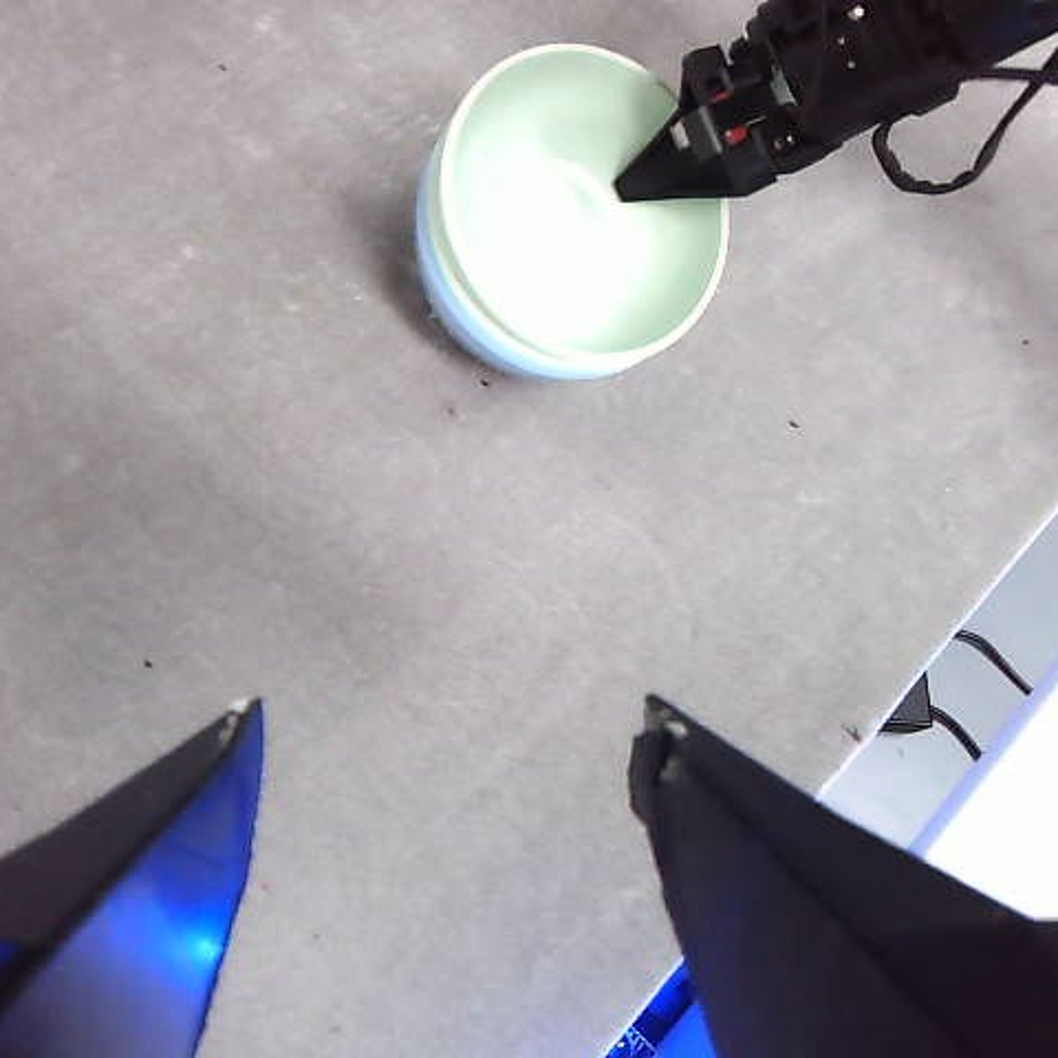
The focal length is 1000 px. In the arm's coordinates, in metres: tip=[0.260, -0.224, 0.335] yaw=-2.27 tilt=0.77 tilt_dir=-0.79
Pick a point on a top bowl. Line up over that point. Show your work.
Top bowl: at (589, 276)
Going straight down, the gripper lands at: (388, 893)
Error right in the image ≈ 0.093 m
Error up in the image ≈ 0.283 m
Image right, in the arm's axes = (cos(yaw), sin(yaw)) = (cos(-2.27), sin(-2.27)) = (-0.644, -0.765)
Image up, in the arm's axes = (-sin(yaw), cos(yaw)) = (0.765, -0.644)
Move = error right × image right + error up × image up = 0.093 × (-0.644, -0.765) + 0.283 × (0.765, -0.644) = (0.157, -0.253) m
Target = tip + move = (0.260, -0.224) + (0.157, -0.253) = (0.417, -0.477) m
Length of the move = √(0.157² + (-0.253)²) = 0.298 m
Lined up to begin with (within 0.02 m)? 0.298 ≥ 0.02, so no
